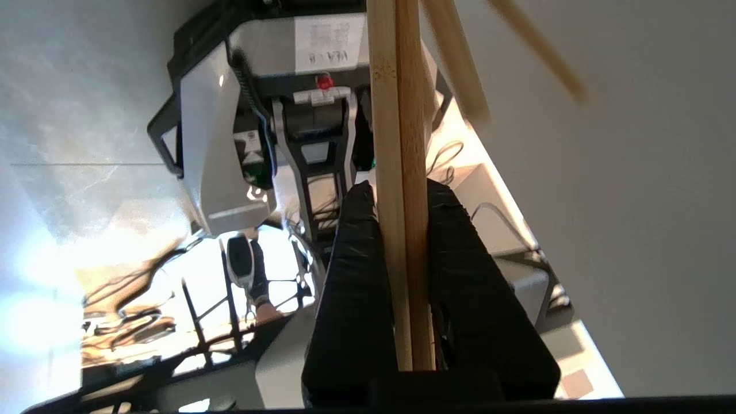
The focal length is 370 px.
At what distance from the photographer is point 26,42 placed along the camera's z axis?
2.220ft

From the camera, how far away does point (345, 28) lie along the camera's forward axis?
1.746 feet

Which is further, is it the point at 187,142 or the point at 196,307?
the point at 196,307

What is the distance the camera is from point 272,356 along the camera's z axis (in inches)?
14.89

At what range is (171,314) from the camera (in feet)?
6.37

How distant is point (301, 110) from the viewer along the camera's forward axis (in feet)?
2.27

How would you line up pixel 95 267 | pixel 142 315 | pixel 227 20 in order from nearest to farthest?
pixel 227 20, pixel 95 267, pixel 142 315

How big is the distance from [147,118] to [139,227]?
50.5 centimetres

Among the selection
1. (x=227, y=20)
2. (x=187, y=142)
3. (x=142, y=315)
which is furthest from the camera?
(x=142, y=315)

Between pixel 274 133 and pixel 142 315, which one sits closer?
pixel 274 133

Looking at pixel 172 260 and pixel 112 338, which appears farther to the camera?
pixel 112 338

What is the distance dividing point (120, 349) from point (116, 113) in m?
1.87

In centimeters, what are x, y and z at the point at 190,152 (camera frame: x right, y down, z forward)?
(-32.4, -10.9, 68.9)

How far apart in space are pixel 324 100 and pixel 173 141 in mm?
285

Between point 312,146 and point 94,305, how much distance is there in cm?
145.3

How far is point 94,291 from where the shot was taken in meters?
1.50

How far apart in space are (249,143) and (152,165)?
459mm

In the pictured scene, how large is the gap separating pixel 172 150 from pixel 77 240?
0.79 metres

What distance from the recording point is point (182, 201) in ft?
3.91

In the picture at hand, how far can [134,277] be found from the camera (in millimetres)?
1507

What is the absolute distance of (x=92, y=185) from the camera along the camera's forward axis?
1.02 meters

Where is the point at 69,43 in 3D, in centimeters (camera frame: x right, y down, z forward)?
(-55.8, -31.6, 69.9)

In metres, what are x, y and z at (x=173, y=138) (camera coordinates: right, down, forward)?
(-0.348, -0.131, 0.672)
